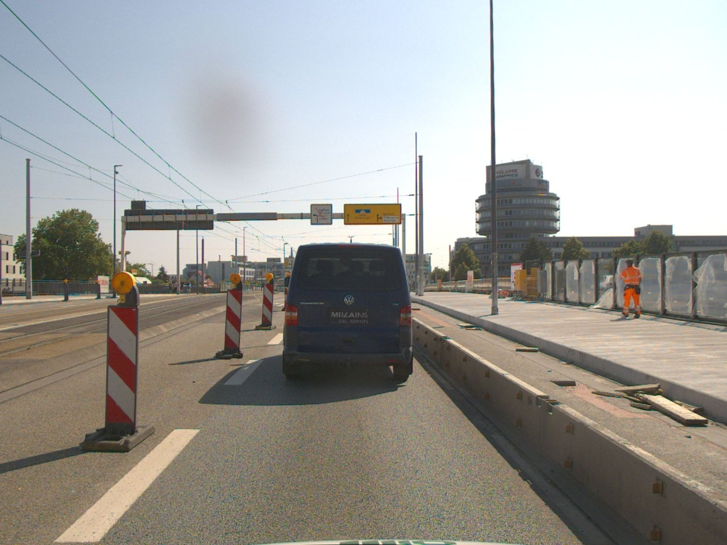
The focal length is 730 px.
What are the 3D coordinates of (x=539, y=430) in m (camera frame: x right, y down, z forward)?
(1.56, 1.34, 6.54)

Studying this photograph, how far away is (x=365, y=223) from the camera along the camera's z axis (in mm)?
74175

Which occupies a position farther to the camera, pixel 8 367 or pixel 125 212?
pixel 125 212

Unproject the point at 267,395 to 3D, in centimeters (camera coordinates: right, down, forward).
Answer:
(-122, 149, 931)

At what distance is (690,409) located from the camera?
8729mm

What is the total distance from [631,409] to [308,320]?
4.24 m

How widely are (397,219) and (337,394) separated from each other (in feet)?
214

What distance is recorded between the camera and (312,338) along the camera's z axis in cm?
980

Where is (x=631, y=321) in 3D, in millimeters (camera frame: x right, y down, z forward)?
(7251, 1262, 19891)

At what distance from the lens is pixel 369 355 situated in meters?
9.71

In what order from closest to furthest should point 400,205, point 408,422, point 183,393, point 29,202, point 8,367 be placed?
point 408,422, point 183,393, point 8,367, point 29,202, point 400,205

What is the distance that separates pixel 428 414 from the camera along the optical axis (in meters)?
8.22

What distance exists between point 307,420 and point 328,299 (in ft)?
7.93

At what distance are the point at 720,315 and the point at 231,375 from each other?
13764mm

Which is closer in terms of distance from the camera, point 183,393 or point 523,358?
point 183,393

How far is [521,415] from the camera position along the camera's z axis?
7044 millimetres

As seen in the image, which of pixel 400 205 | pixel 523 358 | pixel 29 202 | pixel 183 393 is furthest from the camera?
pixel 400 205

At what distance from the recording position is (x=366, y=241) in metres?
10.2

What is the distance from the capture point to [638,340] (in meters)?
15.0

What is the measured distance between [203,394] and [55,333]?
27.8 feet

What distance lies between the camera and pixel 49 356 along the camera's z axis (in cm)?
1177

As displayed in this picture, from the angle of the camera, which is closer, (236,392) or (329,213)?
(236,392)

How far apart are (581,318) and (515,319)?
1.94 m
